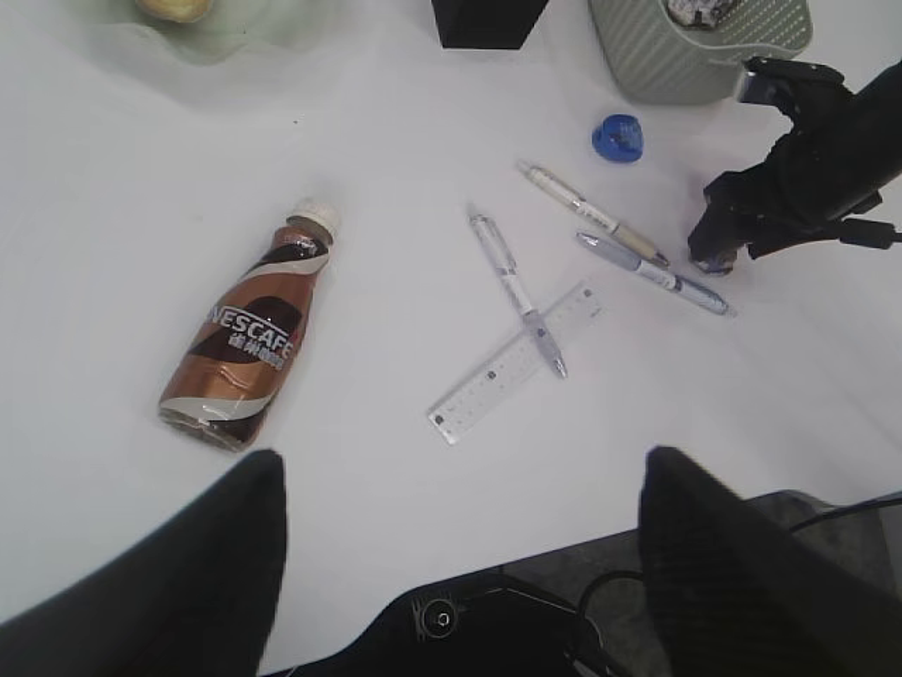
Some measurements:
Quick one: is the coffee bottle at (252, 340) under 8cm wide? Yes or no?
yes
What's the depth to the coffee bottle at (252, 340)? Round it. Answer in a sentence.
It's 40cm away.
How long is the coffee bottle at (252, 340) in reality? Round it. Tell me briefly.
close to 16cm
